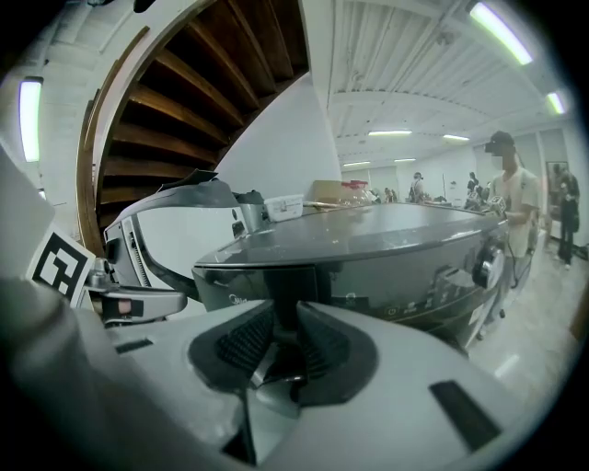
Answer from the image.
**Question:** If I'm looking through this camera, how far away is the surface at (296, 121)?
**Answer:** 133.1 cm

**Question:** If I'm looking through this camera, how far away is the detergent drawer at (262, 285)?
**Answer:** 16.3 cm

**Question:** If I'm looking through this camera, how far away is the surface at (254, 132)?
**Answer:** 134.3 cm

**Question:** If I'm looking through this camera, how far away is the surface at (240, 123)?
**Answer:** 122.0 cm

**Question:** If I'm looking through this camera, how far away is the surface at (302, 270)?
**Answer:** 14.7 cm

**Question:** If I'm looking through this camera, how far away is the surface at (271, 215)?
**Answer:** 56.6 cm

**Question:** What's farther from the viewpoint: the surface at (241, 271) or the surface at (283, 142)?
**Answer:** The surface at (283, 142)

